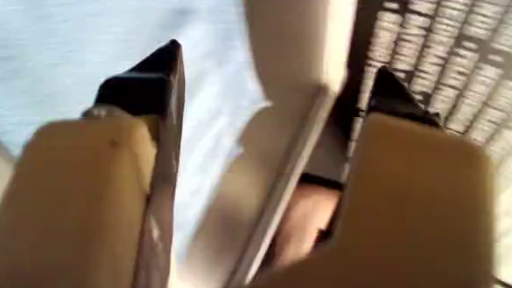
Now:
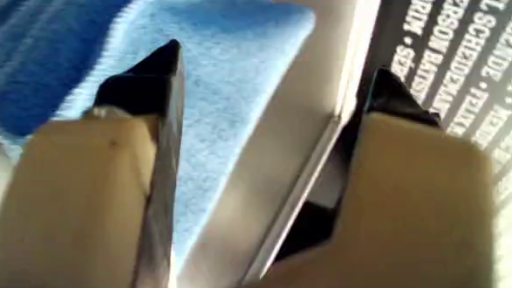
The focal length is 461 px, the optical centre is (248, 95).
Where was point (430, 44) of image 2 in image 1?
[414, 7]
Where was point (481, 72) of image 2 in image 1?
[470, 33]
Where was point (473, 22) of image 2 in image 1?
out of view
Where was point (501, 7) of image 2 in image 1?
out of view
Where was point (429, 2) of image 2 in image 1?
out of view
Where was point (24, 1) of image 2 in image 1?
out of view
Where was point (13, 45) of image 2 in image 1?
out of view
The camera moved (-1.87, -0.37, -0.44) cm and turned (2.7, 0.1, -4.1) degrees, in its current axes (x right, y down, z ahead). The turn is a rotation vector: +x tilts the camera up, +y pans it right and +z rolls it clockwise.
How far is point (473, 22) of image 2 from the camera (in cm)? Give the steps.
Match in image 1: out of view, so can't triangulate
Depth ~ 63.0 cm
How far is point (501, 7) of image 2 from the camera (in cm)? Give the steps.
Match in image 1: out of view, so can't triangulate
Depth ~ 59.1 cm
